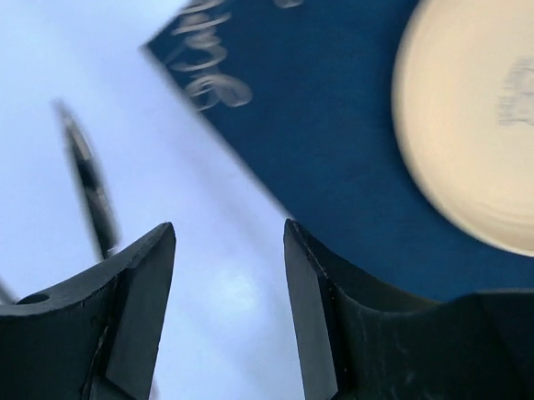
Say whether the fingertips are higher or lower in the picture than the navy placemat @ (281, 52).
lower
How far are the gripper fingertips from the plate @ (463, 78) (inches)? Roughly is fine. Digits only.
7
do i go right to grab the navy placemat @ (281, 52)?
yes
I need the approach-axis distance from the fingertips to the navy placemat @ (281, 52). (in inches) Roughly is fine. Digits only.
5
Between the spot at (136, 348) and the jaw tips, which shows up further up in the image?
the jaw tips
